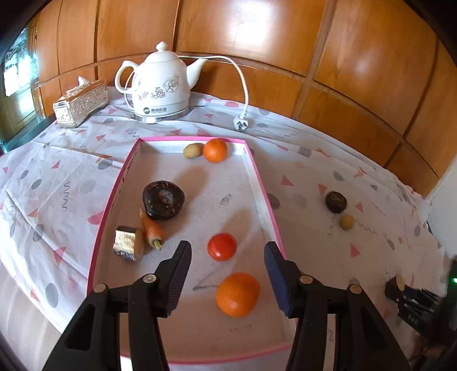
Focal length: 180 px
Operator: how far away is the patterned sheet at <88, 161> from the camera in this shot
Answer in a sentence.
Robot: It's roughly 249 mm from the lens.
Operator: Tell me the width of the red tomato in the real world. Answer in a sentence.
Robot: I'd put it at 29 mm.
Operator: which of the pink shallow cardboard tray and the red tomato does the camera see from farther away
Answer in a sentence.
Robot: The pink shallow cardboard tray is the farther one.
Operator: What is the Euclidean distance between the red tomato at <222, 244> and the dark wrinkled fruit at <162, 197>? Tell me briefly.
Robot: Around 84 mm.
